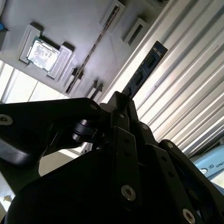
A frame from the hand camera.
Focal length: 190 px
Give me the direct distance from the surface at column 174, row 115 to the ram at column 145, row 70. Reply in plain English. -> Around 0.21 meters.
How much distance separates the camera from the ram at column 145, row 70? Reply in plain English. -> The depth is 0.14 meters.
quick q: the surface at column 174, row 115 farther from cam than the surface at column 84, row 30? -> yes
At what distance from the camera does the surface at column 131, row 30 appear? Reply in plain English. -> Somewhere near 0.23 meters.
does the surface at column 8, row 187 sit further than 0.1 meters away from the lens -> no
